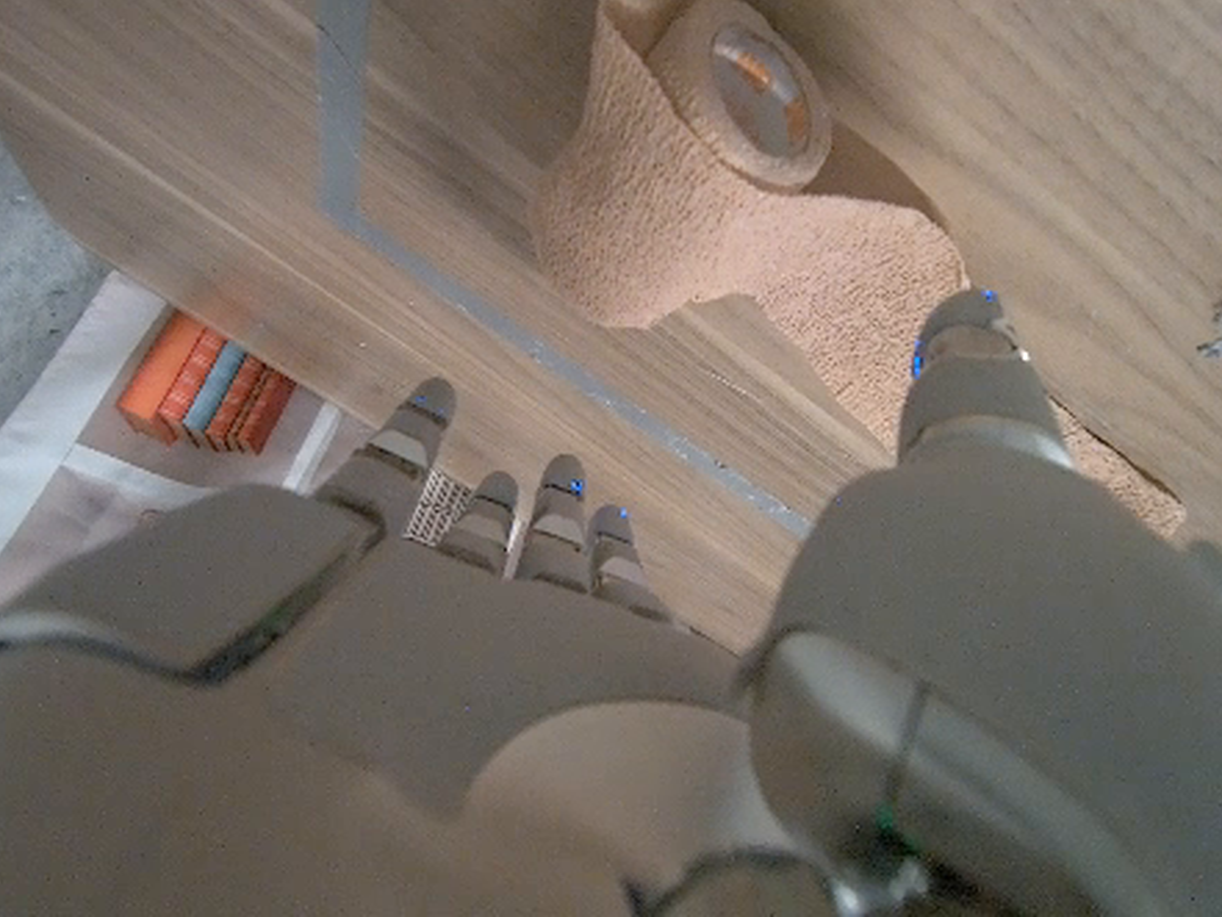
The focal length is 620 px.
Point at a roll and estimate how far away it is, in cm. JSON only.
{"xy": [802, 148], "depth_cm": 14.9}
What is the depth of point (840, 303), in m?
0.215
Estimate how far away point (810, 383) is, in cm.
25.6
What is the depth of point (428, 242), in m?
0.285
